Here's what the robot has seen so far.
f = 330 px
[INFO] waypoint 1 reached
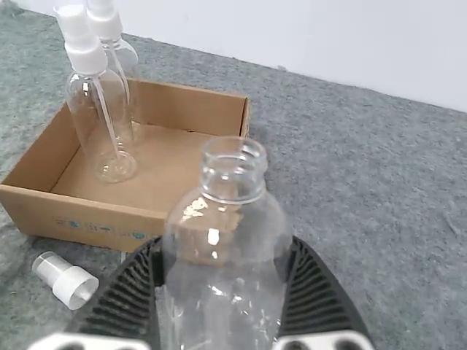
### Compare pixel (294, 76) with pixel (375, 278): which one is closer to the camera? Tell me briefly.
Closer: pixel (375, 278)

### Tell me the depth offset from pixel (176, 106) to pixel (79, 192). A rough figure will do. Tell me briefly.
Around -47 millimeters, I think.

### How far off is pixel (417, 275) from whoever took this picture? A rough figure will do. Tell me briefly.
271 millimeters.

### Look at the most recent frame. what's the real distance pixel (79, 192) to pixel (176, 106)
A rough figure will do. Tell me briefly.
Estimated: 121 millimeters.

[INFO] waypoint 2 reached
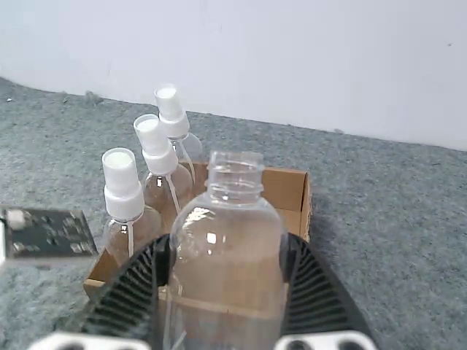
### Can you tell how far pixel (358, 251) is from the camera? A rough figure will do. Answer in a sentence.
The depth is 316 millimeters.

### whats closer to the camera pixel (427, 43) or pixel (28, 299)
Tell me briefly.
Going with pixel (28, 299).

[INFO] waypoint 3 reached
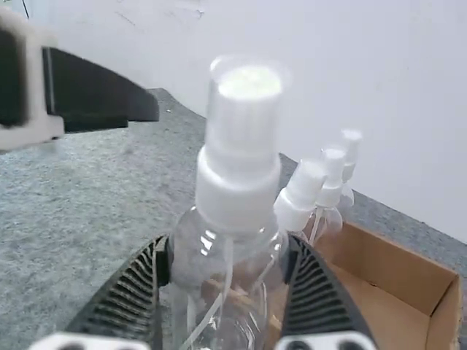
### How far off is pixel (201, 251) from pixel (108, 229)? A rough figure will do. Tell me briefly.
About 231 millimeters.

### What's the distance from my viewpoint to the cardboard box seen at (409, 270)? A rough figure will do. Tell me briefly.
282 millimeters, roughly.

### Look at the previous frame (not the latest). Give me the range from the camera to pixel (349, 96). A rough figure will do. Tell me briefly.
About 442 millimeters from the camera.

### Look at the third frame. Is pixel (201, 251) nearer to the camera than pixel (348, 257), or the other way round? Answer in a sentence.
The closer one is pixel (201, 251).

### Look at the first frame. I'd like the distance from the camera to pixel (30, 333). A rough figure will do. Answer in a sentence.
The depth is 205 millimeters.

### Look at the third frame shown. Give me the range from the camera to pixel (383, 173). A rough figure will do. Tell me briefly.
Roughly 436 millimeters from the viewpoint.

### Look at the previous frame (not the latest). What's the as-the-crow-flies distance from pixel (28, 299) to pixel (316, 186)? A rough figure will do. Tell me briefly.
Somewhere around 307 millimeters.

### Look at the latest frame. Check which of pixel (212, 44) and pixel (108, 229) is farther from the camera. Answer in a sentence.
Pixel (212, 44) is the farther one.

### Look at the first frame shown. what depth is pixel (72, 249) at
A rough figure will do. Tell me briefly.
Somewhere near 248 millimeters.

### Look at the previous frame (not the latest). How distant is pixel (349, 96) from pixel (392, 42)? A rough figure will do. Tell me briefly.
Around 80 millimeters.

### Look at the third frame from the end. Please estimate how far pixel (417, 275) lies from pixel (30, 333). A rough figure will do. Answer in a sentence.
My estimate is 285 millimeters.

